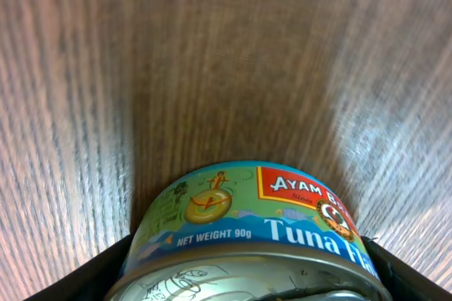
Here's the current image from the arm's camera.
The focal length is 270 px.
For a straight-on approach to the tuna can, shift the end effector 0.0cm left and 2.9cm up.
